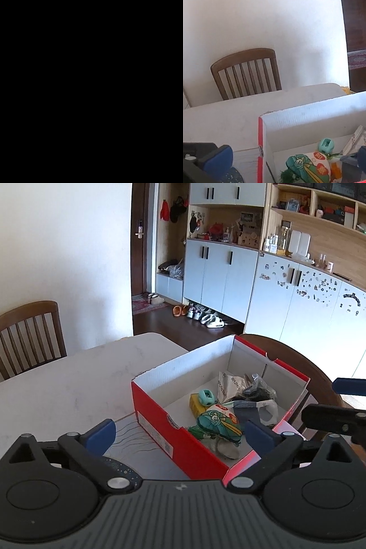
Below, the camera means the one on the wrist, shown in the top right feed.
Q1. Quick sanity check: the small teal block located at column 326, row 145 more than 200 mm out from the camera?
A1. Yes.

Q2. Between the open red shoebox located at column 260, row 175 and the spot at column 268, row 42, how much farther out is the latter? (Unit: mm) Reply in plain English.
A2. From the camera, the spot at column 268, row 42 is more distant than the open red shoebox located at column 260, row 175 by 1062 mm.

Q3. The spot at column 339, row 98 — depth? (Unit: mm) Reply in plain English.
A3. Along the camera's viewing axis, the spot at column 339, row 98 is 403 mm out.

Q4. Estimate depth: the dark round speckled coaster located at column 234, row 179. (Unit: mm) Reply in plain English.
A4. In this image, the depth of the dark round speckled coaster located at column 234, row 179 is roughly 409 mm.

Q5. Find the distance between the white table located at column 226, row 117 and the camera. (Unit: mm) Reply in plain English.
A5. The white table located at column 226, row 117 has a depth from the camera of 658 mm.

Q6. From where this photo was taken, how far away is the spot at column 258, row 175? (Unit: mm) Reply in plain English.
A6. The scene depth at the spot at column 258, row 175 is 273 mm.

